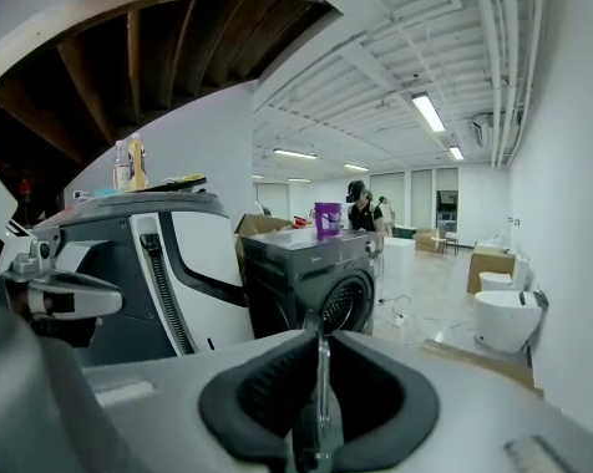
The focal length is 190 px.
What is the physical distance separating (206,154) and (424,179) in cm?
515.3

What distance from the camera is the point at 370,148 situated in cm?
418.0

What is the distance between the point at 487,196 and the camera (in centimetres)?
323.0

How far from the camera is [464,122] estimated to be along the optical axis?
217.6cm

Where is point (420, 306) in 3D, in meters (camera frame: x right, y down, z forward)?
(1.549, 0.902, 1.980)

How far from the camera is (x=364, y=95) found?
6.943 feet

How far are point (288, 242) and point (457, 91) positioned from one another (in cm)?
288.6

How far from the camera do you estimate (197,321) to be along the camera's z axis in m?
0.54

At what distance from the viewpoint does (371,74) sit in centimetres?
149.1

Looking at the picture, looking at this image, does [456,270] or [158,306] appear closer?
[158,306]

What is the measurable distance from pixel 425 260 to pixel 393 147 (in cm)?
286.1

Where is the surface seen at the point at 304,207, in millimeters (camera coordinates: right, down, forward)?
(226, -851, 5428)

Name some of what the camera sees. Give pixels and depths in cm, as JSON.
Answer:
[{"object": "washing machine", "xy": [307, 283], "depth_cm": 69.3}, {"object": "purple container", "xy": [328, 219], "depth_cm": 102.0}]

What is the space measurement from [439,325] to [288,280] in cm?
194.1

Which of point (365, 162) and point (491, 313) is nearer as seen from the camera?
point (491, 313)

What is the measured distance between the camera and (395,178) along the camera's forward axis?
4.75 meters

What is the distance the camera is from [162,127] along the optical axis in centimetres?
136.0

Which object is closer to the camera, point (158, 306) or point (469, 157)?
point (158, 306)
